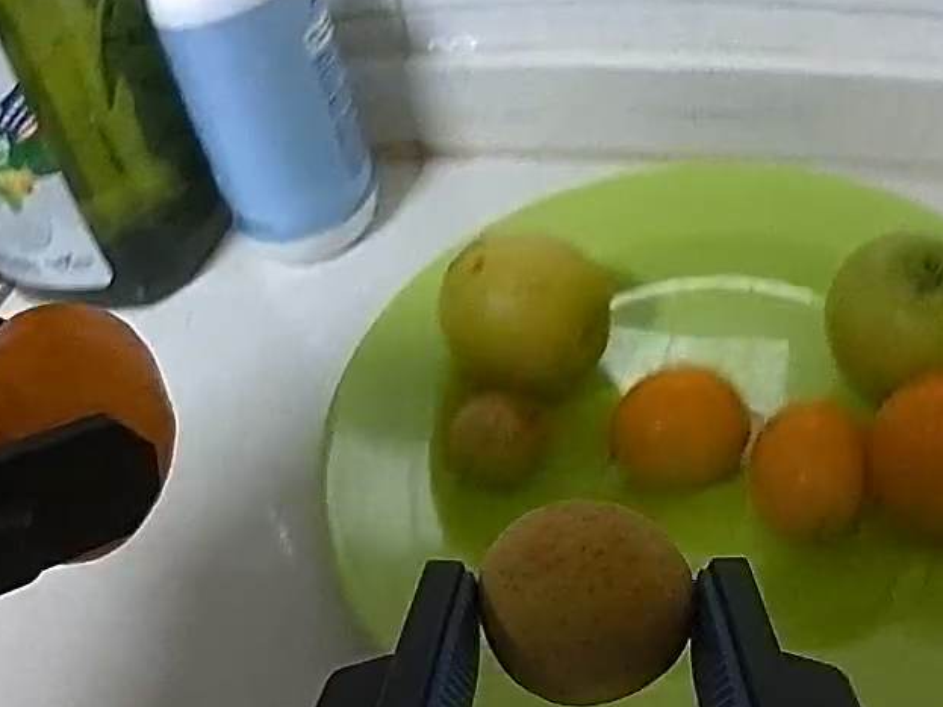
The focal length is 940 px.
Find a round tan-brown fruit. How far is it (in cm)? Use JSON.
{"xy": [588, 603], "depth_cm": 10.9}
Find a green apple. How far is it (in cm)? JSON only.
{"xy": [913, 315], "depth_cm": 23.2}
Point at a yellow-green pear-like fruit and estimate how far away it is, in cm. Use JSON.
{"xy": [527, 312], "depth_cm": 25.5}
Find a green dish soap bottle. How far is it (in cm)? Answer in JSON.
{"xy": [28, 50], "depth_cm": 26.7}
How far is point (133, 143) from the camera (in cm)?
31.5
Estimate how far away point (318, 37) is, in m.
0.305
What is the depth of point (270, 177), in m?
0.321
